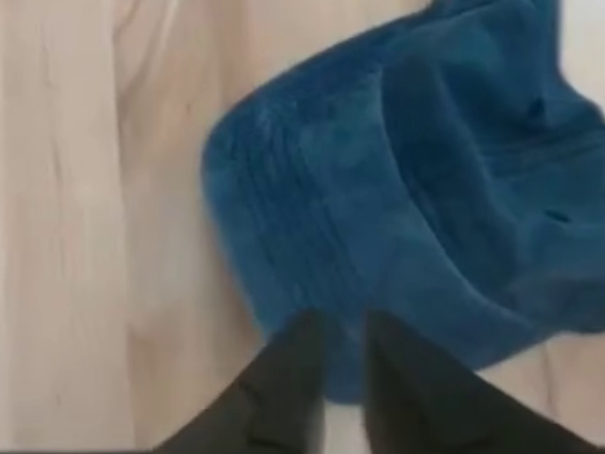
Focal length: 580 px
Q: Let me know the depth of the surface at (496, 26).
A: approximately 24.1 centimeters
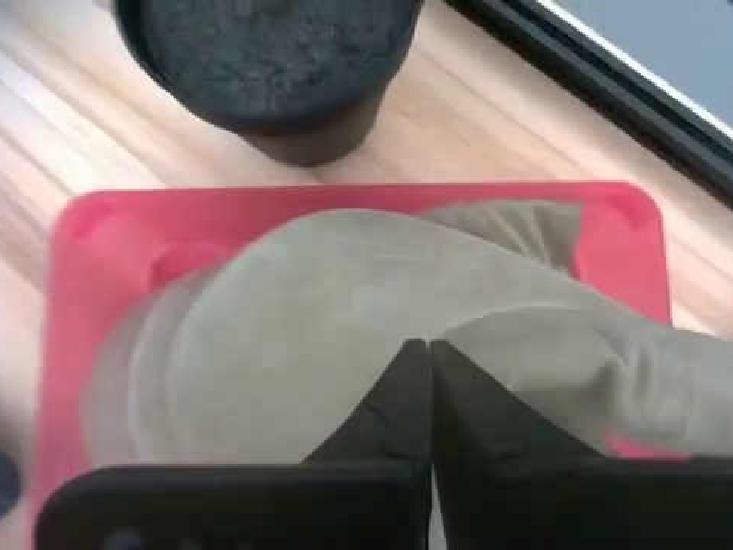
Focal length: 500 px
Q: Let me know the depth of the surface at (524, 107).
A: approximately 27.6 centimeters
